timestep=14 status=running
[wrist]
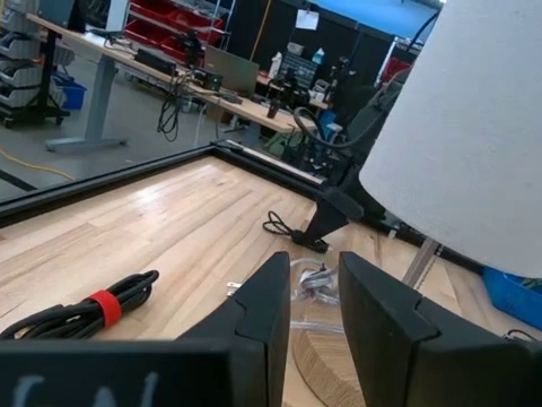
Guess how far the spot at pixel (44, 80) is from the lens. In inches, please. 110.0
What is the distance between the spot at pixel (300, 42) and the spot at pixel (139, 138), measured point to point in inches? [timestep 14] 97.7
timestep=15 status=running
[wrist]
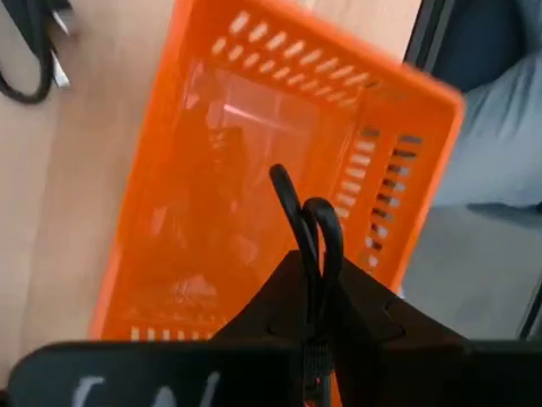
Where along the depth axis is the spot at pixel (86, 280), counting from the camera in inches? 7.0
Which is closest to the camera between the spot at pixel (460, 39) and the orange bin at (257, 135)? orange bin at (257, 135)
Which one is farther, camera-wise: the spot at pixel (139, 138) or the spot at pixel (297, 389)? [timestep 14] spot at pixel (139, 138)
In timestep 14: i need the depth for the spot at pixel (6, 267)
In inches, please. 12.9
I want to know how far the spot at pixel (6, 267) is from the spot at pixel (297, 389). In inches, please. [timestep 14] 10.9
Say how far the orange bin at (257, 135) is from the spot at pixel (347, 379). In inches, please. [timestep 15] 5.1
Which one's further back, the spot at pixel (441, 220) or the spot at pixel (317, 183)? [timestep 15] spot at pixel (441, 220)
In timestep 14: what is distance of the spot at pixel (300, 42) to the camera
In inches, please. 181.2
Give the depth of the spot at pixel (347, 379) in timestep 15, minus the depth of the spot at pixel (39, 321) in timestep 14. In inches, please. -7.2
